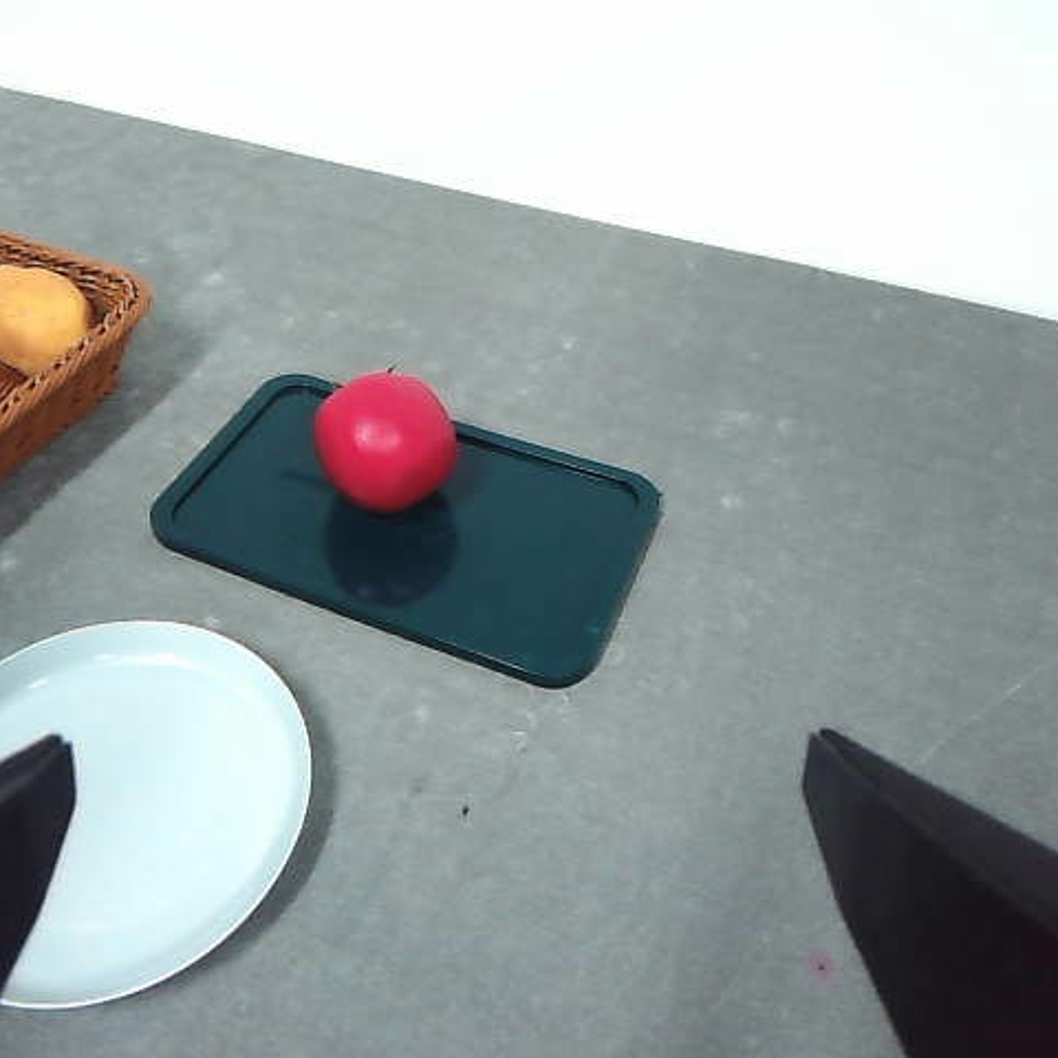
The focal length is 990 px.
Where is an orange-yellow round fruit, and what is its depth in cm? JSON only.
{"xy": [27, 316], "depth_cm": 59.9}
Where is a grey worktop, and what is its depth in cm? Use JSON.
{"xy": [818, 441], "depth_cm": 62.7}
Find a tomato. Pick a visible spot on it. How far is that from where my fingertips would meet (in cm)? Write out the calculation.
Where the fingertips would meet: pixel (446, 764), depth ≈ 12.3 cm
Tomato: pixel (389, 437), depth ≈ 52.8 cm
Ahead = object depth - fingertip depth = 52.8 - 12.3 = 40.5 cm
Right of the fingertips ≈ -2.7 cm
Down from the fingertips ≈ -7.7 cm
Straight-line distance = sqrt(ahead^2 + right^2 + down^2) = sqrt(40.5^2 + (-2.7)^2 + (-7.7)^2) = 41.3 cm
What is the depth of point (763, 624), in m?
0.528
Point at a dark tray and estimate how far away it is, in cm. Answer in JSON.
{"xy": [536, 558], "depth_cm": 55.2}
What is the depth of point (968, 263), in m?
0.720
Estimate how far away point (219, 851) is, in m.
0.432
